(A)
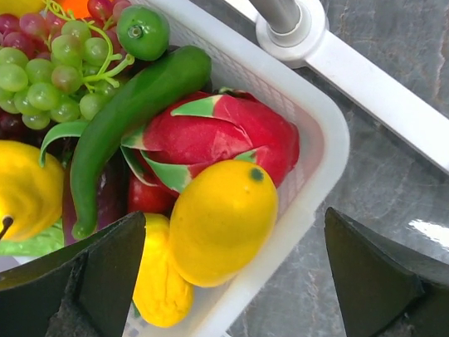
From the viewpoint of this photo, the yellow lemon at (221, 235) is 6 in away.
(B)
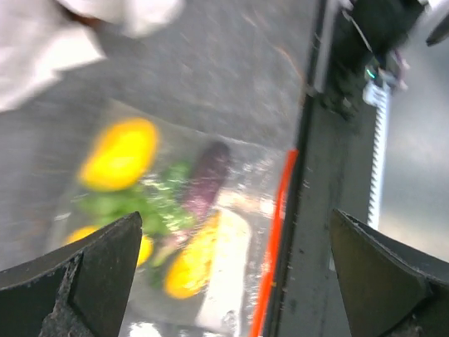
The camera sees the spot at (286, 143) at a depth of 19 in.
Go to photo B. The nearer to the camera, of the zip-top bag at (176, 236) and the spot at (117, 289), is the spot at (117, 289).
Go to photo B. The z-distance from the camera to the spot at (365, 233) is 4 in.
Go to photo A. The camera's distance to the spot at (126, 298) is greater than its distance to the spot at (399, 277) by 2 in.
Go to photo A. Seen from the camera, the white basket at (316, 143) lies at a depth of 8 in.
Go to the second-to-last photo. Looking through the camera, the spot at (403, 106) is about 10 in away.
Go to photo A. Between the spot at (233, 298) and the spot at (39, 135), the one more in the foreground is the spot at (233, 298).
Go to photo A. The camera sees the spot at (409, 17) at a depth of 10 in.
